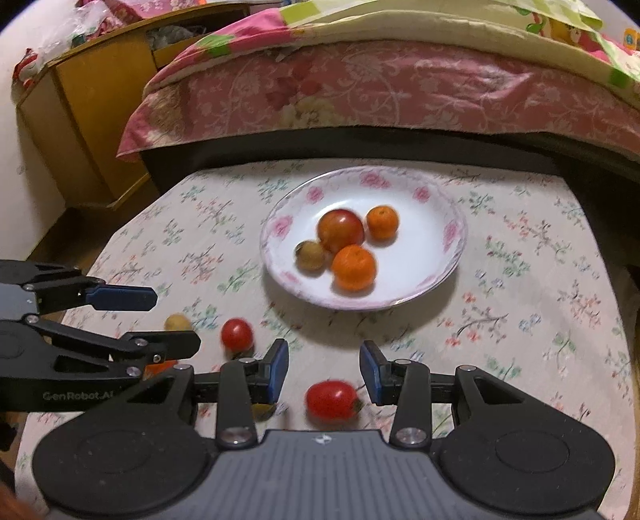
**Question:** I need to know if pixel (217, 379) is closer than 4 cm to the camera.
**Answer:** No

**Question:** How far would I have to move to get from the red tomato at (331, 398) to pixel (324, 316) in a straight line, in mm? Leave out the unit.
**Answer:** 79

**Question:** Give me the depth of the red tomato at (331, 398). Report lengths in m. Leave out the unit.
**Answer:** 0.168

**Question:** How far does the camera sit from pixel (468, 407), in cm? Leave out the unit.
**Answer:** 6.4

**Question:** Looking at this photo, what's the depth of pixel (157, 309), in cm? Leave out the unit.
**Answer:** 26.5

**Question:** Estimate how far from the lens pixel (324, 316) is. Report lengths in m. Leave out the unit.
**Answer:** 0.234

